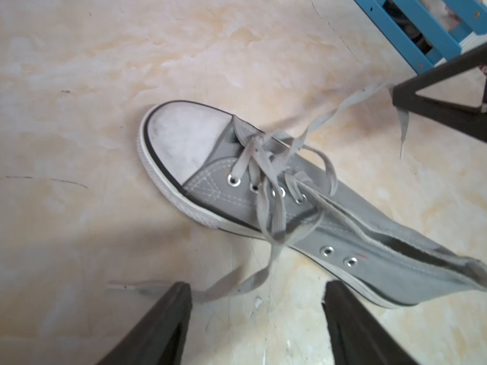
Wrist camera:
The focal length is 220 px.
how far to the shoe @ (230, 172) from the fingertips It measures 74 mm.
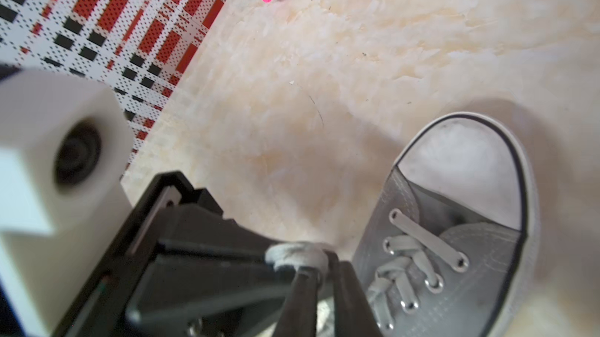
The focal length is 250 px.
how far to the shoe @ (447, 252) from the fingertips It measures 75 mm.
